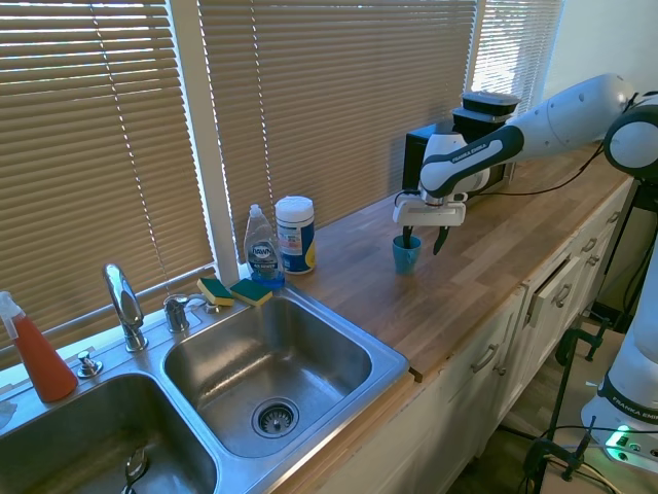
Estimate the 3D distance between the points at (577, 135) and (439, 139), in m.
0.33
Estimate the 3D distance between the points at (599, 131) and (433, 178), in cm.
31.9
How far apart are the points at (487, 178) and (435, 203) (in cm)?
15.3
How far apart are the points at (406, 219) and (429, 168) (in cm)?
21.0
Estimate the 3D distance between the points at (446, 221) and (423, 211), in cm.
7.8
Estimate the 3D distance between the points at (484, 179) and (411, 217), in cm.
21.5
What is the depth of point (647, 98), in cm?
66.8
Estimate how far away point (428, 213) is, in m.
1.11
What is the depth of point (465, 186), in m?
0.95
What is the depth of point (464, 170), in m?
0.87
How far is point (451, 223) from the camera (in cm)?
114.1
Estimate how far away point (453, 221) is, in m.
1.14
